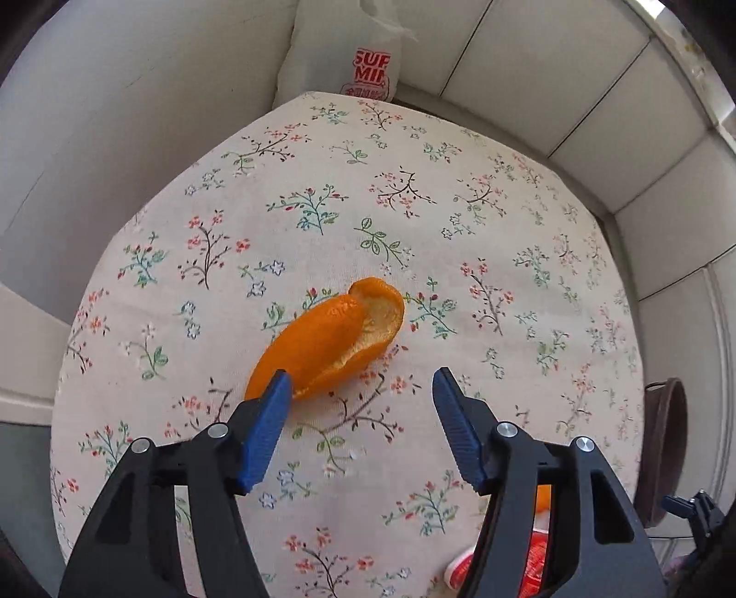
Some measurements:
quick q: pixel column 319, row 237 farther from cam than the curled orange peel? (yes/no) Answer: Yes.
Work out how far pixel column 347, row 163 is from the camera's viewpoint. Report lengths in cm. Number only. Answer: 21.6
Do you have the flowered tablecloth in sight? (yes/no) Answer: Yes.
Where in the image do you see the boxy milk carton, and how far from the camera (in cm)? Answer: No boxy milk carton in this image.
